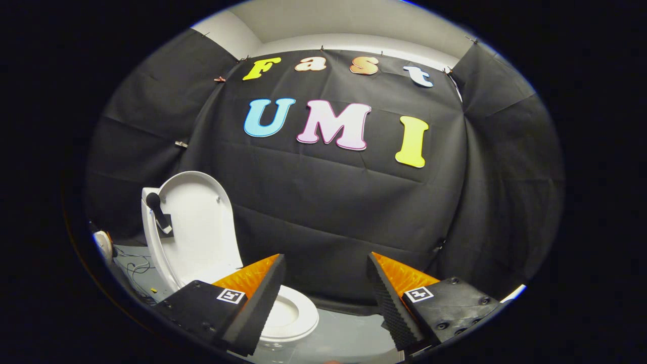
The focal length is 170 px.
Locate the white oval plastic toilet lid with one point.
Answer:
(200, 222)

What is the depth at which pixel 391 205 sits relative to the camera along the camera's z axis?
74.1 centimetres

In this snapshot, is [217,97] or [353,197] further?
[217,97]

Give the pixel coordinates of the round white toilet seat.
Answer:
(295, 313)

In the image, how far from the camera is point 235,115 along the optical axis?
3.112 feet

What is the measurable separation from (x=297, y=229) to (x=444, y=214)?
775 millimetres

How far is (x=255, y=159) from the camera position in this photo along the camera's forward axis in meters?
0.864

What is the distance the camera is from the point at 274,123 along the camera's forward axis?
88.0 cm

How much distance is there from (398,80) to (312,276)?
1.516m

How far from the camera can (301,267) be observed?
0.756 m

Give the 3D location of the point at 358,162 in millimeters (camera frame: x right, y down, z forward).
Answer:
(147, -145, 786)

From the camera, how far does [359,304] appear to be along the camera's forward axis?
2.228ft

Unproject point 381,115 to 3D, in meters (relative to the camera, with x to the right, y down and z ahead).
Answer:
(0.305, -0.480, 0.821)

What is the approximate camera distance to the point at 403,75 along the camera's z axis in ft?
2.783

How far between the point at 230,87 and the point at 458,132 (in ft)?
6.096

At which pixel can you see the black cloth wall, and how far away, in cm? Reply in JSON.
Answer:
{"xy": [328, 213], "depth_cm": 76.9}

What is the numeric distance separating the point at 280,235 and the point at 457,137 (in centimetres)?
123.2

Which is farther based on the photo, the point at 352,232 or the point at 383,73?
the point at 383,73

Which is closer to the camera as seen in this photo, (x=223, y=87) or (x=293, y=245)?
(x=293, y=245)

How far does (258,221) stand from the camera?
2.669 ft
